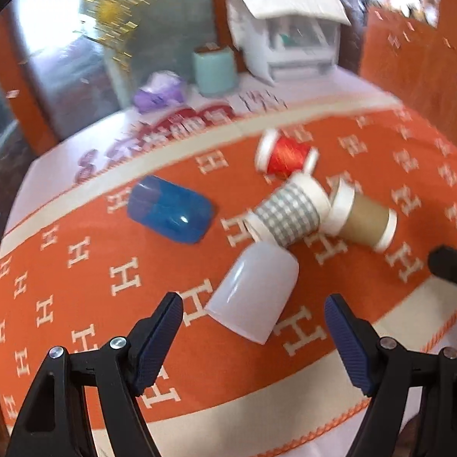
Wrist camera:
If the robot finishes with the white cup at 249,301 and moves on to the blue translucent cup at 168,208, is its sideways motion in the image to the left or right? -> left
If sunlight bounced off a mirror at the teal canister and landed on the grey checked paper cup at 293,212, which way in the frame would the reflected light travel, right or left? -> right
An arrow in the image starts at the teal canister and ends at the grey checked paper cup at 293,212. Ignoring vertical movement, which way does it point, right or left? -> right
With x increasing toward the image's left edge, which of the white cup at 249,301 or the blue translucent cup at 168,208 has the larger x? -> the blue translucent cup
For an observer way out past the white cup at 249,301 and the teal canister, facing the camera, which would be the foreground object, the teal canister or the white cup at 249,301? -> the teal canister
Sorting by position in the frame with the highest in the image listed first, which of the teal canister or the grey checked paper cup at 293,212 comes first? -> the teal canister
